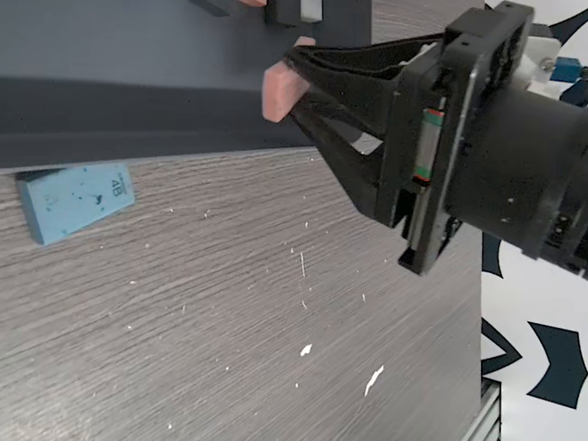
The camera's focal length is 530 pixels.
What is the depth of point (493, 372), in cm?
73.2
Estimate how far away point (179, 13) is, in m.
0.260
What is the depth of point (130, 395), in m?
0.250
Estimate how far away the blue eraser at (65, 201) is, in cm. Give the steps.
Physical size ≈ 4.7 cm
Edge pixels: (25, 212), (132, 185)
Apparent size = √((132 − 25)² + (212 − 185)²) = 110 px
Depth = focal length × physical size / apparent size = 530 × 4.7 / 110 = 22.6 cm
